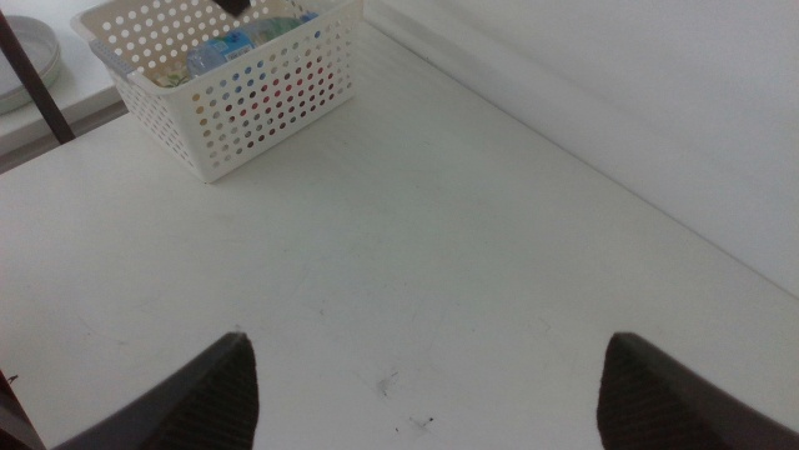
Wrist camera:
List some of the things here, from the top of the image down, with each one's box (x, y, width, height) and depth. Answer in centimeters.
- white plastic basket: [72, 0, 290, 182]; 59.5 cm
- clear plastic bottle: [186, 12, 131, 67]; 68.7 cm
- gray round tray: [0, 16, 61, 98]; 75.9 cm

